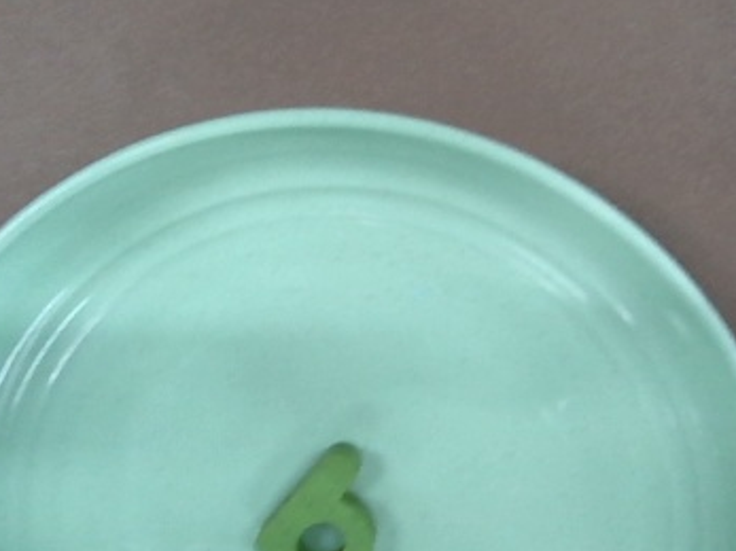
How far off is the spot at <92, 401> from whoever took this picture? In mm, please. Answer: 196 mm
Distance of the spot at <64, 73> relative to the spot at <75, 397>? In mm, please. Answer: 73 mm
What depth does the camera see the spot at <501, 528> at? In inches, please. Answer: 7.4 in
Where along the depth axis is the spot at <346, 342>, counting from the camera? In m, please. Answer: 0.189 m
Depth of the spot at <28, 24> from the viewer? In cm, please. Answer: 19.8 cm
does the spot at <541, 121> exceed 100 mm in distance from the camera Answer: Yes
